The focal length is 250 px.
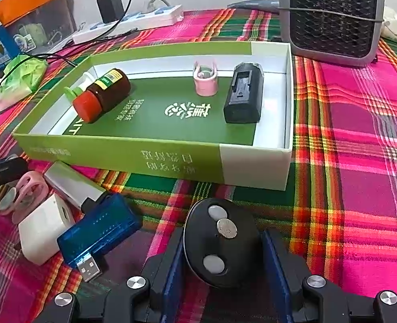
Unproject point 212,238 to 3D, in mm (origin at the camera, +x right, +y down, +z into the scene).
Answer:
(6, 34, 106)

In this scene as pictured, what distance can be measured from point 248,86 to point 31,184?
187 millimetres

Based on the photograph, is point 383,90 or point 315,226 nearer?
point 315,226

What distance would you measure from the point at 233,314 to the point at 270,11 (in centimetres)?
49.0

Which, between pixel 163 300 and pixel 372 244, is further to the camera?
pixel 372 244

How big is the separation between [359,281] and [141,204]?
13.6cm

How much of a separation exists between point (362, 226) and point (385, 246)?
1.9 centimetres

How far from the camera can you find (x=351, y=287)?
0.095 meters

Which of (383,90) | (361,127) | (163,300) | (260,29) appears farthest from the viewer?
(260,29)

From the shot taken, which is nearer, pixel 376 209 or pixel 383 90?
pixel 376 209

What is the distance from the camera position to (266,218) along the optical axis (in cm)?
13.3

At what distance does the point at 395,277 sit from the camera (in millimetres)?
90

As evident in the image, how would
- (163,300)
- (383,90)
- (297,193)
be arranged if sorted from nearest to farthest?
1. (163,300)
2. (297,193)
3. (383,90)

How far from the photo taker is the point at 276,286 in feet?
0.260

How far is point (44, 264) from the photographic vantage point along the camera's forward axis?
13.4cm

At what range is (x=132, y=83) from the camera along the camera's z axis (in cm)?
26.4

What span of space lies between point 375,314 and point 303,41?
0.260m

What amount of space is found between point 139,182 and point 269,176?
0.285 feet

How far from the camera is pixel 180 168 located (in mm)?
151

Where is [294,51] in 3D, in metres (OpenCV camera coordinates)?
(0.106, -0.127, 0.249)

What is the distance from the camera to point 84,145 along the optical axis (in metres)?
0.162

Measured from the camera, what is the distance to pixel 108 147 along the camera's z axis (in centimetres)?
15.6

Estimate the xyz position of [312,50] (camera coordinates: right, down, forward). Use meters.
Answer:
(0.122, -0.124, 0.233)
